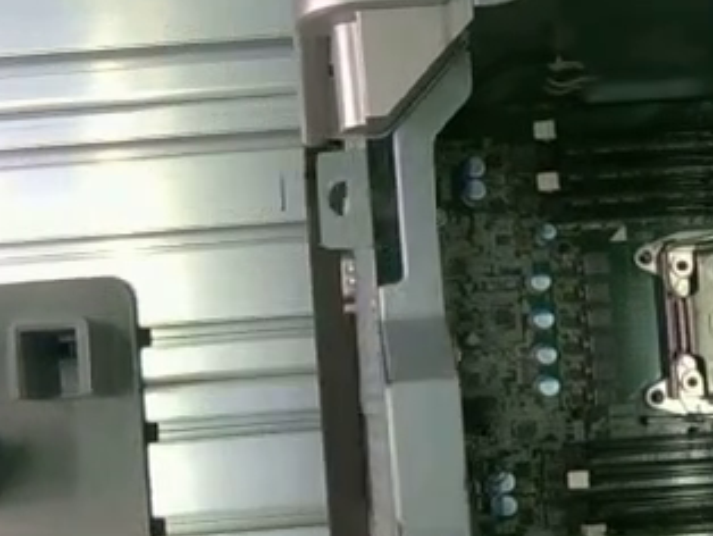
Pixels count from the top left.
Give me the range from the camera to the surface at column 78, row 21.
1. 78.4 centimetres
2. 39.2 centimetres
2. 39.2 centimetres
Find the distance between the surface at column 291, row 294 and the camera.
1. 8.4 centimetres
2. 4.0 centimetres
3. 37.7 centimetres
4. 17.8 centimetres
3. 37.7 centimetres
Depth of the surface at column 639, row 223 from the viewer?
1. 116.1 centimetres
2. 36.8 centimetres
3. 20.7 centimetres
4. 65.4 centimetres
2. 36.8 centimetres
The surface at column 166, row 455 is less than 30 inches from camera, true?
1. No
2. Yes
2. Yes
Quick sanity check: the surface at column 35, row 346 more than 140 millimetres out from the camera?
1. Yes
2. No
1. Yes
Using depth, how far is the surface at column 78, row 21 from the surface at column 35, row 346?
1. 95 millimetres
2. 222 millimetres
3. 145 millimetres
3. 145 millimetres
